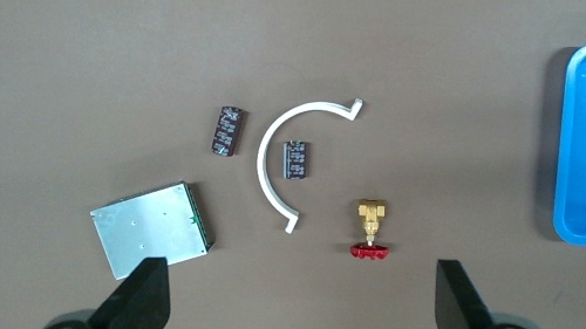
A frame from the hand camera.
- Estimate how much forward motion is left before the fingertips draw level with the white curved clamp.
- Approximately 42.9 centimeters.
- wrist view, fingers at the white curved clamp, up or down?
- Up, toward the white curved clamp.
